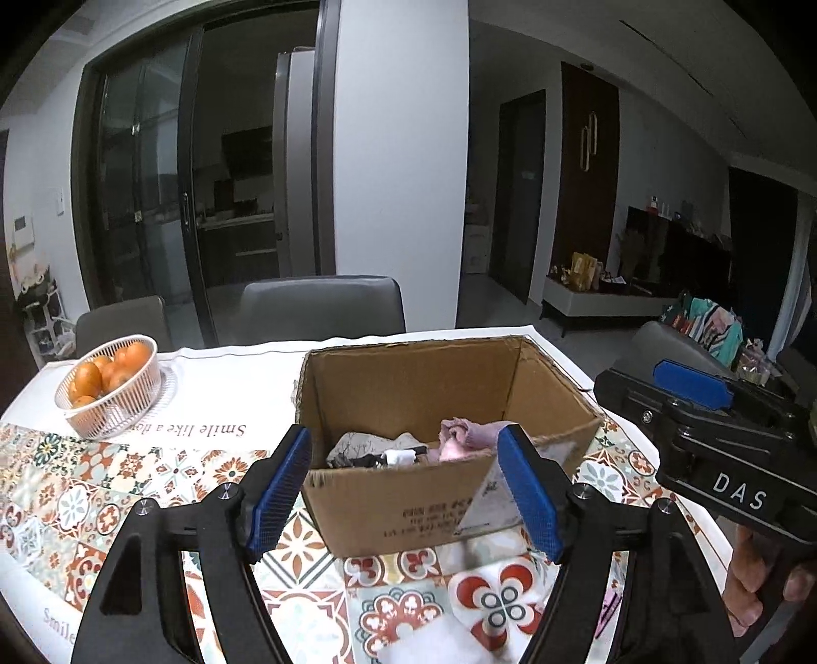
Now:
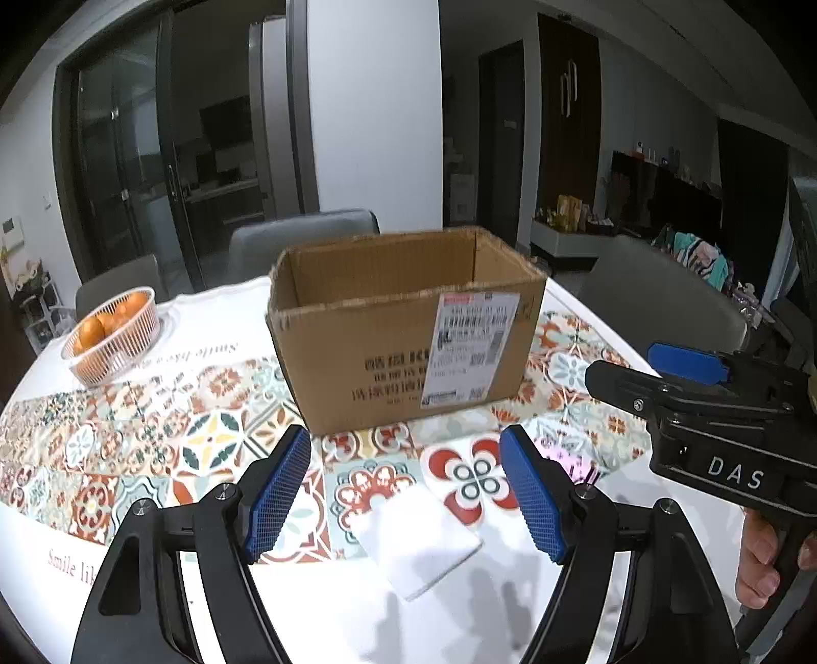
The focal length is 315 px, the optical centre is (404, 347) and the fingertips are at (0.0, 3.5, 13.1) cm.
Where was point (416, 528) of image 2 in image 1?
[442, 656]
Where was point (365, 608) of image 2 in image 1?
out of view
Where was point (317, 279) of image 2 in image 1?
[343, 387]
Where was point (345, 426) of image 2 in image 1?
[371, 552]
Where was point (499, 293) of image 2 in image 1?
[555, 445]
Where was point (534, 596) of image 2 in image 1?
out of view
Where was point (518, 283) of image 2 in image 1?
[576, 432]
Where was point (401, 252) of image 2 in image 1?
[437, 360]
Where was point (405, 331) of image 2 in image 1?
[450, 485]
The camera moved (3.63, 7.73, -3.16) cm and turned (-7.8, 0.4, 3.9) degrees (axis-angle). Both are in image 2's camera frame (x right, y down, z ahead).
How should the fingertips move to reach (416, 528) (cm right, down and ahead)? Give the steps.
Match in image 1: (442, 656)
Lens distortion: too large to triangulate
Estimated depth ≈ 22.4 cm
Right of the camera ≈ 1.0 cm
Down from the camera ≈ 14.6 cm
From the fingertips = (right, down, depth) - fingertips = (1.0, 14.6, 22.4) - (0.0, 3.5, 13.1) = (1.0, 11.1, 9.3) cm
Between the fingers? no
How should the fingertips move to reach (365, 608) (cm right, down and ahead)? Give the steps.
Match in image 1: out of view, so can't triangulate
Estimated depth ≈ 17.1 cm
Right of the camera ≈ -2.9 cm
Down from the camera ≈ 19.2 cm
From the fingertips = (right, down, depth) - fingertips = (-2.9, 19.2, 17.1) - (0.0, 3.5, 13.1) = (-2.9, 15.7, 4.0) cm
Between the fingers? no
